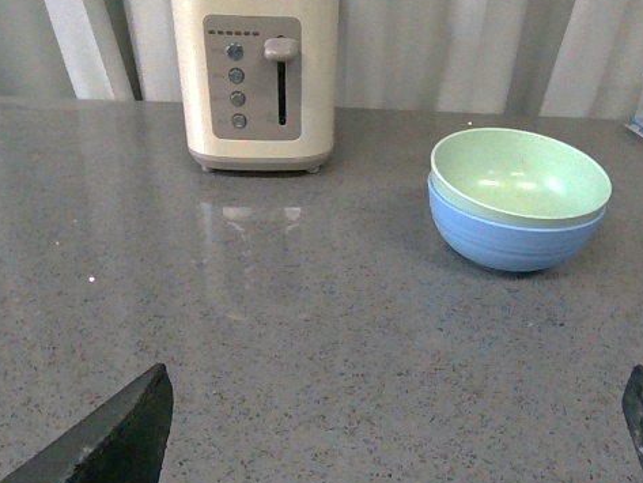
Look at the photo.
Prompt: How far into the scene is the point at (102, 148), counting from the camera?
Response: 0.629 m

Prompt: The point at (118, 306) is less than 0.25 m from camera, true?
Response: no

Prompt: Could you figure out which of the point at (521, 230) and the point at (639, 114) is farther away?
Response: the point at (639, 114)

Prompt: Which is closer: the point at (540, 291), the point at (93, 116)?
Response: the point at (540, 291)

Prompt: From the camera, how far is the point at (287, 308)?
Response: 0.377 m

